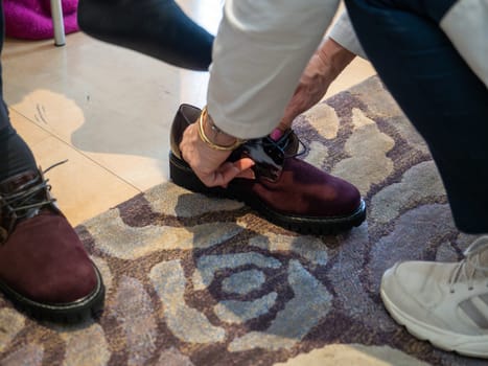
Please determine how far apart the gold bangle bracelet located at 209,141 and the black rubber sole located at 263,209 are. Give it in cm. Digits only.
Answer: 17.4
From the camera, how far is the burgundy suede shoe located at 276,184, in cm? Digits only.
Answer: 120.6
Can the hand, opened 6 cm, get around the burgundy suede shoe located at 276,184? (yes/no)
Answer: no
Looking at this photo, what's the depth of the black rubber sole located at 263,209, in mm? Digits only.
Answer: 1224
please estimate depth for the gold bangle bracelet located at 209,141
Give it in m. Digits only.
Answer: 1.096
